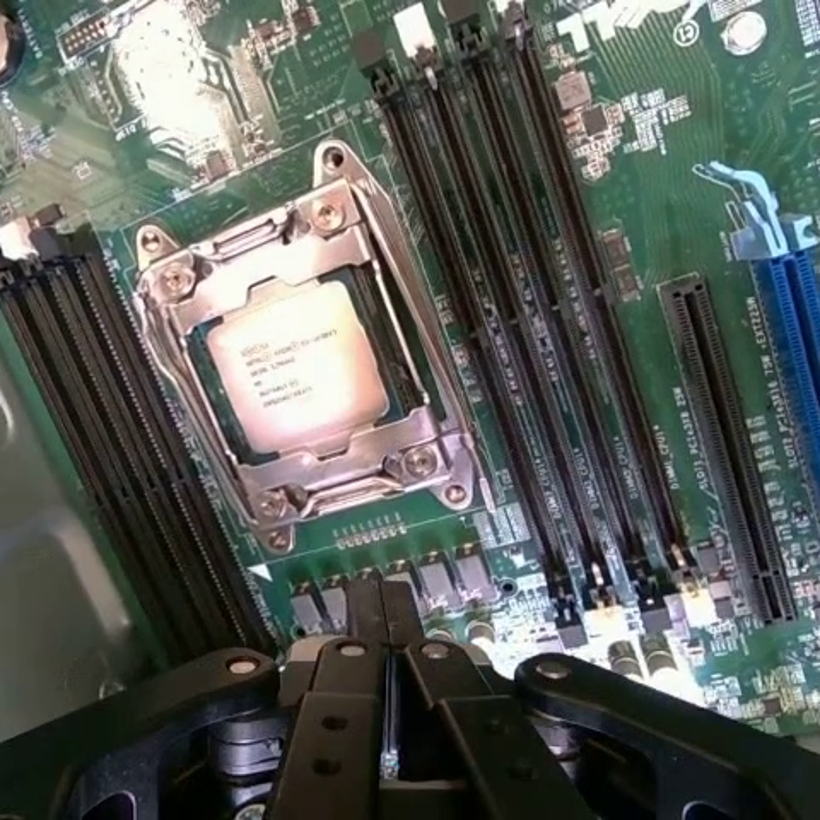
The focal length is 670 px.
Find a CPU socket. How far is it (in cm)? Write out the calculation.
Pixel: (296, 340)
Edges: (186, 408), (434, 310)
Span in the image = sqrt((434 - 186)^2 + (408 - 310)^2) = 267 px
True span: about 7.7 cm
Distance = focal length * true span / span in the image = 670 * 7.7 / 267 = 19.3 cm
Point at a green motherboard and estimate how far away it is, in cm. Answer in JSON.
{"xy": [178, 118], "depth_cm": 17.8}
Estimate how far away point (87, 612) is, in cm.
22.0
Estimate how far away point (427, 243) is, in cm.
16.9
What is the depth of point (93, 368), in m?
0.201
